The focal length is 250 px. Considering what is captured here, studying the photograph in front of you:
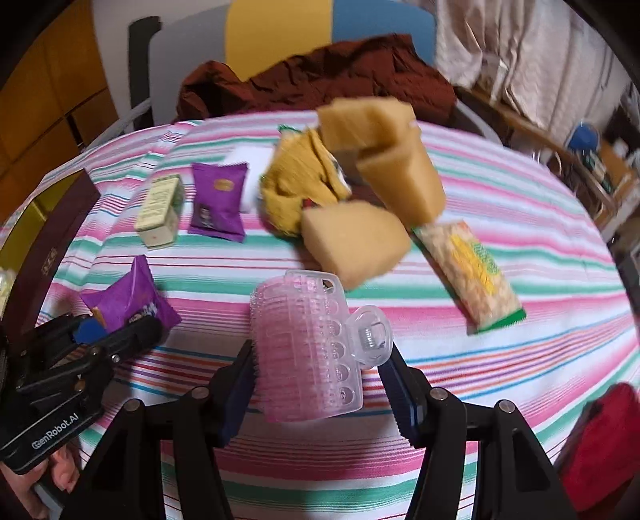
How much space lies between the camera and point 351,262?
0.144 meters

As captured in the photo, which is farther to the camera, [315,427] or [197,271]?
[197,271]

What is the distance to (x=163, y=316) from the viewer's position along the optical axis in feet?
0.434

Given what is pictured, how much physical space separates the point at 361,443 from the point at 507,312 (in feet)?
0.463

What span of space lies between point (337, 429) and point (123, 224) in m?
0.281

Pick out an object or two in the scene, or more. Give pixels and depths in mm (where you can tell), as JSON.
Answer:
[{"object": "dark maroon box", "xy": [52, 231]}, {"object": "green-edged snack pack", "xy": [468, 272], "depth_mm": 161}, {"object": "yellow cloth", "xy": [296, 188], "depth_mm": 167}]

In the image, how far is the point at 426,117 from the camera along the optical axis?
1.809 ft

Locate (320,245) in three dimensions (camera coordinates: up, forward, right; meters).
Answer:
(0.021, 0.152, 0.002)

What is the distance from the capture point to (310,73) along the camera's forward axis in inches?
23.34

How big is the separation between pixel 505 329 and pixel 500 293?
0.103ft

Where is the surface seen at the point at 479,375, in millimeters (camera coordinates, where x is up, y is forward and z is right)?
(-67, 136, 114)

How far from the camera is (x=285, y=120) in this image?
32.1cm

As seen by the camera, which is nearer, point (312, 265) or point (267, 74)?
point (312, 265)

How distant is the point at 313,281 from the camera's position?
0.110 meters

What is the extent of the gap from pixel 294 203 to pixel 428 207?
0.106m

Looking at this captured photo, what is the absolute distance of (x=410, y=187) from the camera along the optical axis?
0.554 ft

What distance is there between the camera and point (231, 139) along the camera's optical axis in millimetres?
289

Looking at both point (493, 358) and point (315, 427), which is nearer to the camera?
point (315, 427)
